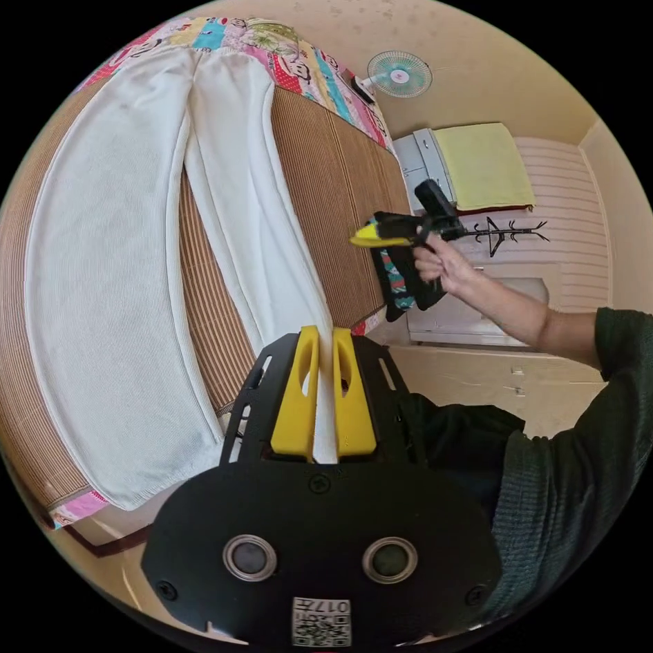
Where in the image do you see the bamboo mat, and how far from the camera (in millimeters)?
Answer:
[319, 202], 439 mm
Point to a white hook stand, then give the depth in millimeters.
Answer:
White hook stand not found
